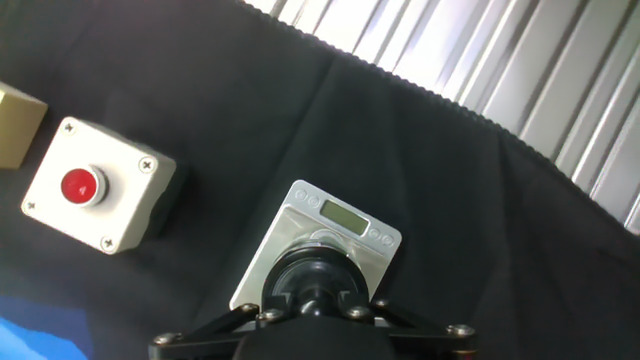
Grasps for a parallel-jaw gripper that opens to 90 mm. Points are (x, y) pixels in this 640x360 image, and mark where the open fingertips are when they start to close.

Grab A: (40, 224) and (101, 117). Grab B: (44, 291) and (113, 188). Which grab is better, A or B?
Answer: A

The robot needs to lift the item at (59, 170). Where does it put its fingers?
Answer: [[74, 241], [140, 137]]

